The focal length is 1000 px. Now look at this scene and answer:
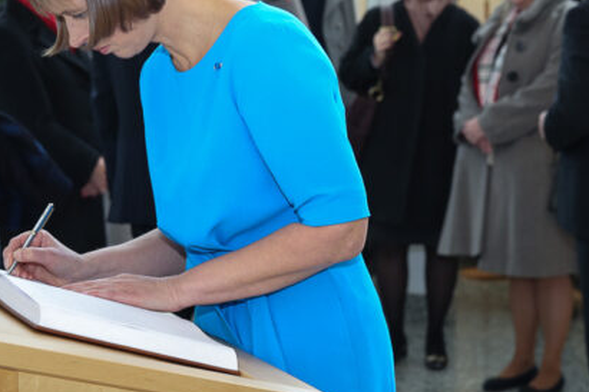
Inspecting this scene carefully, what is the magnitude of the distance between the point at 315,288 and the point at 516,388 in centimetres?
244

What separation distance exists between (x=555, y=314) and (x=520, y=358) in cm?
24

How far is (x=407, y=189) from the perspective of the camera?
3712 millimetres

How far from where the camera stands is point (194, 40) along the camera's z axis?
123 centimetres

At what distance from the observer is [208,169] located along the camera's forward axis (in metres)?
1.21

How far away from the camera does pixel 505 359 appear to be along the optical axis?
3805mm

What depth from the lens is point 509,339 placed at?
4082 millimetres

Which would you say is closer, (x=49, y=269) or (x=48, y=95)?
(x=49, y=269)

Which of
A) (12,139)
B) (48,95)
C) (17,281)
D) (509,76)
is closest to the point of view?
(17,281)

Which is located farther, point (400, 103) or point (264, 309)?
point (400, 103)

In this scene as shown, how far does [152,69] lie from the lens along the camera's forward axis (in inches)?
52.0

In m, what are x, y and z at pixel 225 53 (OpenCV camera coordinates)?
(-0.08, -0.17, 1.19)

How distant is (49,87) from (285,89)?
5.82 ft

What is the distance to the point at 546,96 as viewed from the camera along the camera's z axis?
3.25 metres

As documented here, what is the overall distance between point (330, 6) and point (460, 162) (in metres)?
0.88

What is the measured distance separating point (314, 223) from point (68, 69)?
1.81 m

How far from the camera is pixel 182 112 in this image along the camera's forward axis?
49.7 inches

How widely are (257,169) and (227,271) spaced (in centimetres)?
14

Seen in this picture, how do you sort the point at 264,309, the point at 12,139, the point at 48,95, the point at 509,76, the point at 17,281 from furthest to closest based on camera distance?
the point at 509,76
the point at 48,95
the point at 12,139
the point at 264,309
the point at 17,281

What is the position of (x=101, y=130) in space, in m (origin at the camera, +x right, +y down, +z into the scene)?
(-0.48, -0.16, 2.49)

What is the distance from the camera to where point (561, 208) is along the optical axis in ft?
8.55

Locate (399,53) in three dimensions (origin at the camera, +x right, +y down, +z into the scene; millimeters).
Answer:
(382, -521, 3662)
